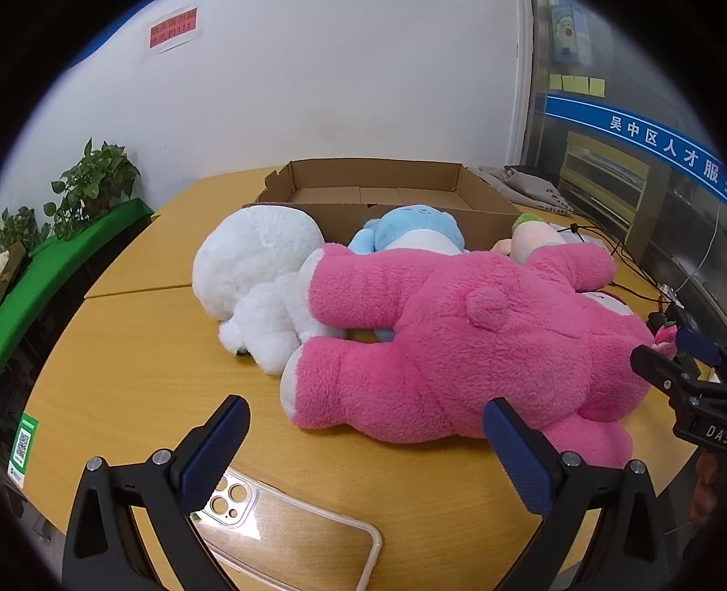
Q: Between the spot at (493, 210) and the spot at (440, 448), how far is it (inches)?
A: 17.6 in
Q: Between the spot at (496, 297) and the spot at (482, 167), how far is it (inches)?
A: 38.4 in
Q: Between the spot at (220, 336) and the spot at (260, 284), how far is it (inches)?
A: 2.8 in
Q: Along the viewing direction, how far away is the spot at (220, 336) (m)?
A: 0.260 m
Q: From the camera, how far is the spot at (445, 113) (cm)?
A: 81.6 cm
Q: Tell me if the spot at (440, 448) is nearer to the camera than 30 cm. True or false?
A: true
